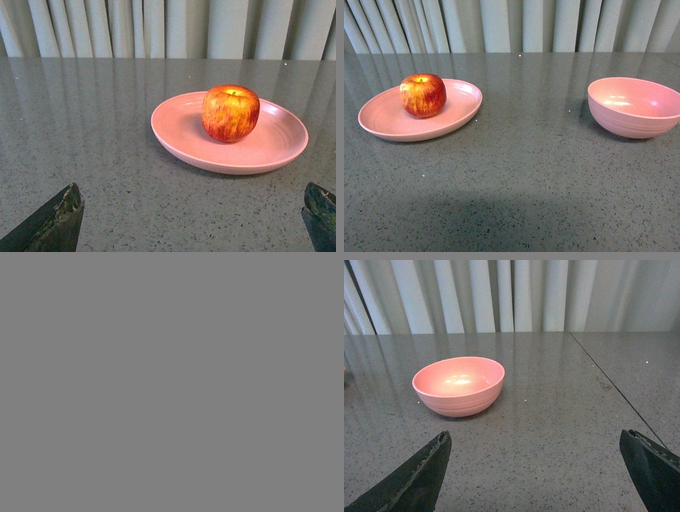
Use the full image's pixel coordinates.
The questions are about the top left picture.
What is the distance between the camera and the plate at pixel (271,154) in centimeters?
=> 31.7 centimeters from the camera.
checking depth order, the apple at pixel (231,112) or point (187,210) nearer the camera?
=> Point (187,210) is the nearer one.
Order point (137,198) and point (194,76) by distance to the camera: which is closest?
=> Point (137,198) is closer to the camera.
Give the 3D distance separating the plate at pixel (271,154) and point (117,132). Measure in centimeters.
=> Straight line: 20.0 centimeters.
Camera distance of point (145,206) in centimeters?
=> Estimated at 24.9 centimeters.
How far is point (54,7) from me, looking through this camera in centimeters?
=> Point (54,7) sits about 64.8 centimeters away.
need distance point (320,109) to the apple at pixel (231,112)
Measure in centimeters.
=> Around 24.2 centimeters, point to point.
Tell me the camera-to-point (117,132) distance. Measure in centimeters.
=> Somewhere near 37.0 centimeters.
